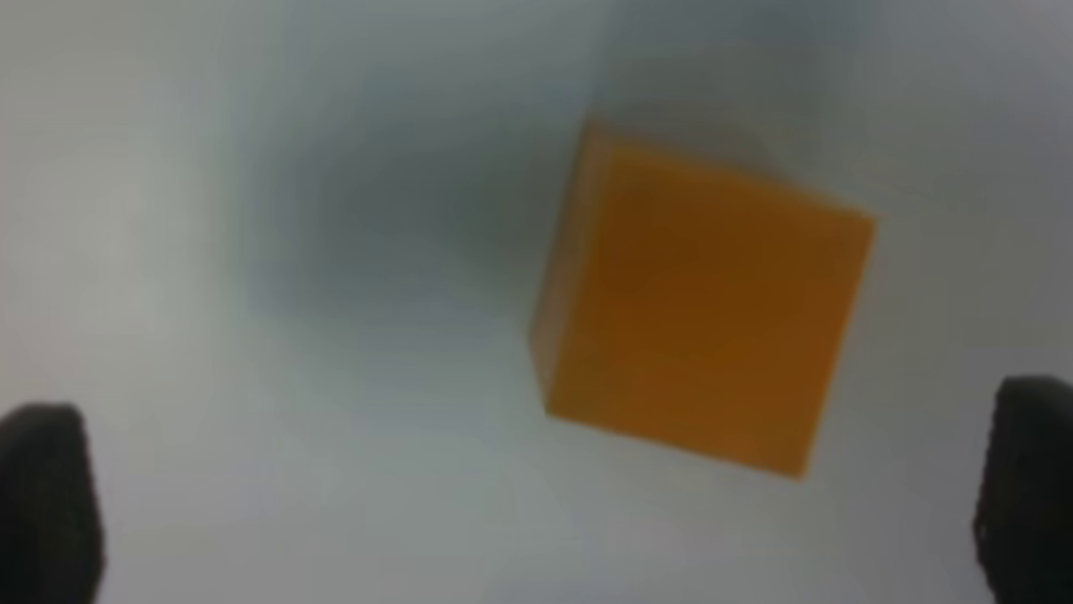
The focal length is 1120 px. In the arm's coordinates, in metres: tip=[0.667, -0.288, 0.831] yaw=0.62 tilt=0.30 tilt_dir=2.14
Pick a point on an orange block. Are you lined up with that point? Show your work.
Orange block: at (702, 281)
Where the gripper would land: (500, 317)
Offset right in the picture ~ 0.027 m
Offset up in the picture ~ 0.013 m
Picture right, in the arm's axes = (cos(yaw), sin(yaw)) = (cos(0.62), sin(0.62)) = (0.814, 0.581)
Picture up, in the arm's axes = (-sin(yaw), cos(yaw)) = (-0.581, 0.814)
Move = offset right * picture right + offset up * picture up = 0.027 * (0.814, 0.581) + 0.013 * (-0.581, 0.814) = (0.014, 0.026) m
Goal = tip + move = (0.667, -0.288) + (0.014, 0.026) = (0.681, -0.262) m
Length of the move = sqrt(0.014**2 + 0.026**2) = 0.030 m
Lined up (within 0.02 m)? 0.030 >= 0.02, so no
